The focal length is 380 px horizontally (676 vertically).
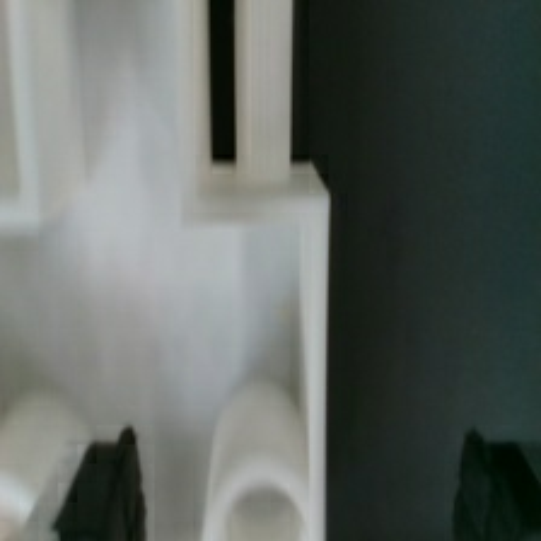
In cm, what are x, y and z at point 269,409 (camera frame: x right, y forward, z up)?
(-0.2, 12.3, -2.6)

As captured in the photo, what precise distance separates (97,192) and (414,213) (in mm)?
100

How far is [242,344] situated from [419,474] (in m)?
0.072

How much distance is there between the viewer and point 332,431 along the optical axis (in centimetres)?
13.7

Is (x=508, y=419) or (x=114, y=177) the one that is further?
(x=508, y=419)

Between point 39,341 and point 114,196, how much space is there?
1.49 inches

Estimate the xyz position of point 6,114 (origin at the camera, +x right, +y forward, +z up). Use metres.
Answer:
(-0.078, 0.111, 0.025)

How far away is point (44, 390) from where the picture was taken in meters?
0.127

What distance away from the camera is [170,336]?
0.415ft

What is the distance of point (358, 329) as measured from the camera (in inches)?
5.15

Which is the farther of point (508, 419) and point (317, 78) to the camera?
point (508, 419)

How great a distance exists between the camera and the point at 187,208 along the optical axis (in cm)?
11.8

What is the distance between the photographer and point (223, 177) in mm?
118

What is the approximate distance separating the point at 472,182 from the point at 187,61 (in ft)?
0.303

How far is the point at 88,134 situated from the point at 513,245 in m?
0.138

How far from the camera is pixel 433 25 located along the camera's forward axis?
0.116 m

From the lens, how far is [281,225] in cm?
11.9

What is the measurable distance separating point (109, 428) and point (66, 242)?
0.038 m

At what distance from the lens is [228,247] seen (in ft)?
0.401

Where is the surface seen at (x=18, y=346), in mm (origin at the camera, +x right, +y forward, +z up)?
(-83, 124, -15)
